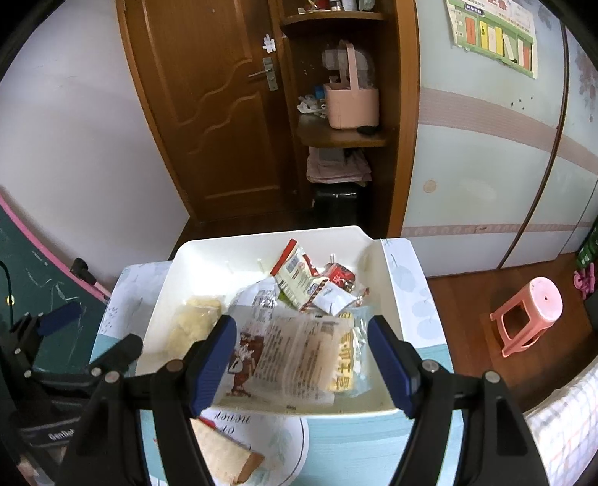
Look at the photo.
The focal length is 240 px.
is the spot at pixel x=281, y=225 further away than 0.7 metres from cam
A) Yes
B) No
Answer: A
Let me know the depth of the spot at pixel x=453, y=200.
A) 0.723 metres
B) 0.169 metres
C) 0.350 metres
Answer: A
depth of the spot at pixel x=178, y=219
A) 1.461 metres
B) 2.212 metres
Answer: A
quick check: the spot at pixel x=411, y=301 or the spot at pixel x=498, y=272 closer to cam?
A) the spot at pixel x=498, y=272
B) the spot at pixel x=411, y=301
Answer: B
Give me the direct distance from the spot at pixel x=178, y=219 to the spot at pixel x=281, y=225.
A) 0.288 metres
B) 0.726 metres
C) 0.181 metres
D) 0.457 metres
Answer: B
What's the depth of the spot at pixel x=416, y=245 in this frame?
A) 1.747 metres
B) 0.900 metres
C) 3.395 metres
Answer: B
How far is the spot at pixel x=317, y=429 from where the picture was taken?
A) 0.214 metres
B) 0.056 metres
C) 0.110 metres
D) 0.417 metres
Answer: A
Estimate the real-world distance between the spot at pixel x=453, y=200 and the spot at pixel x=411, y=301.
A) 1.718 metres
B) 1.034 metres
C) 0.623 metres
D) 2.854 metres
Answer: C
